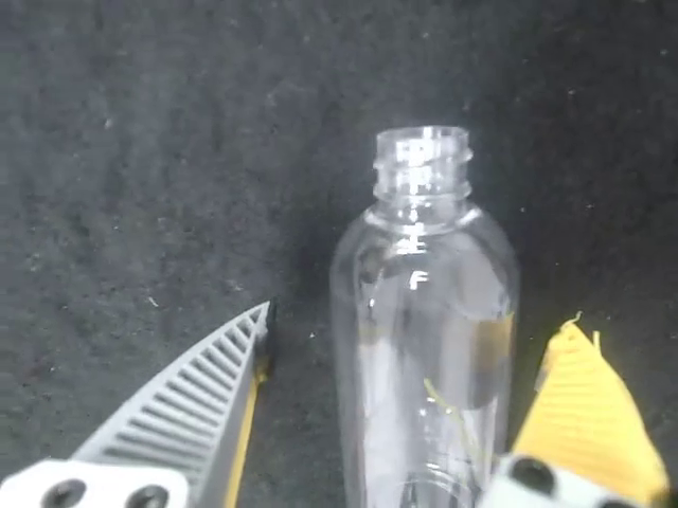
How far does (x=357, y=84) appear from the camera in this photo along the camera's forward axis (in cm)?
10.9

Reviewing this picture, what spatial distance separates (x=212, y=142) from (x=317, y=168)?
2.6 centimetres

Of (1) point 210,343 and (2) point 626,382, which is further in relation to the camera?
(2) point 626,382

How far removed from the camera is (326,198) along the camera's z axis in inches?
4.70

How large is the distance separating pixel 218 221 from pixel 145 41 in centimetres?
4.4

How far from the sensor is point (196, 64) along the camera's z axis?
4.26 inches

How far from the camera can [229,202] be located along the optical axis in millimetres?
120

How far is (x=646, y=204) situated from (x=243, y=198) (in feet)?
0.324

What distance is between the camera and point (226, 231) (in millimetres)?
124

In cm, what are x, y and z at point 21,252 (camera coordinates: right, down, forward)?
(-8.0, 0.1, 12.7)

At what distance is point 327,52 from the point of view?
0.106m

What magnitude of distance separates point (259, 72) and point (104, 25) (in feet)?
0.114

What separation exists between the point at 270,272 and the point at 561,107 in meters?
0.080

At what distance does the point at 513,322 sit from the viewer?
4.87 inches

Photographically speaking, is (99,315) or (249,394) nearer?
(249,394)

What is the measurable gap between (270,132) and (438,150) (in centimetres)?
3.9

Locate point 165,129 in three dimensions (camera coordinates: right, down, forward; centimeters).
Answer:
(-3.8, -2.8, 11.4)

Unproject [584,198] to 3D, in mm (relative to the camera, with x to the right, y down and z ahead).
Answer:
(62, -12, 118)

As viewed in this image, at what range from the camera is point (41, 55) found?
0.109 meters

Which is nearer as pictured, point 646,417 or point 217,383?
point 217,383

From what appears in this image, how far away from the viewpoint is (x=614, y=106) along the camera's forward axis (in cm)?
10.9
